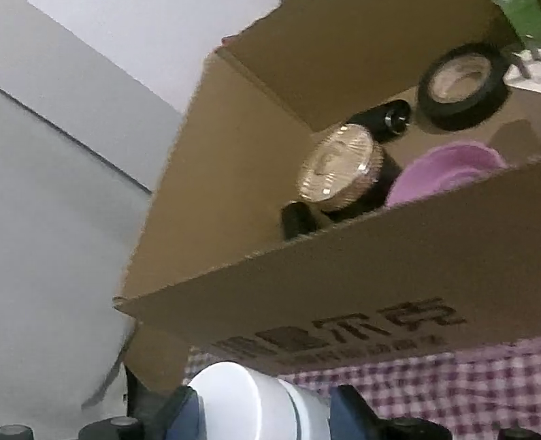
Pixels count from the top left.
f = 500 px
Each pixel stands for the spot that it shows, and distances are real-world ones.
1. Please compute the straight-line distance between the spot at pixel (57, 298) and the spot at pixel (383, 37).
1.099 m
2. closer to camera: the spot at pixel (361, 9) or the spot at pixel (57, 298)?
That would be the spot at pixel (361, 9).
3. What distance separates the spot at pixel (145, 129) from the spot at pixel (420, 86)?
Straight line: 1.012 m.
